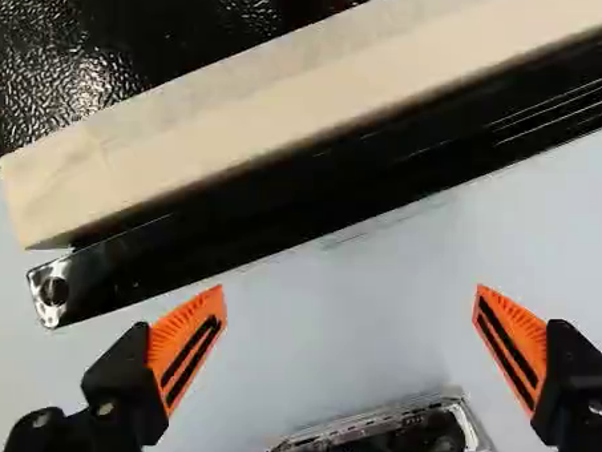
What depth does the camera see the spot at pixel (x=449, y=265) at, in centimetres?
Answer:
About 86.9 cm from the camera.
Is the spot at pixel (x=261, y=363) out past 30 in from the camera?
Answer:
yes
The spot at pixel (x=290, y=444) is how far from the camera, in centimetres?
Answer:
About 87.0 cm.
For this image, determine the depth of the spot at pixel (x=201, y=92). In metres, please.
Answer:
Depth: 0.159 m.
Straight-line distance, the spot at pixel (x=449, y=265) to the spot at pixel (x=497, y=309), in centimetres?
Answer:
About 80.3 cm.
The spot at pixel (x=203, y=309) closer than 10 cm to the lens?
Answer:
no
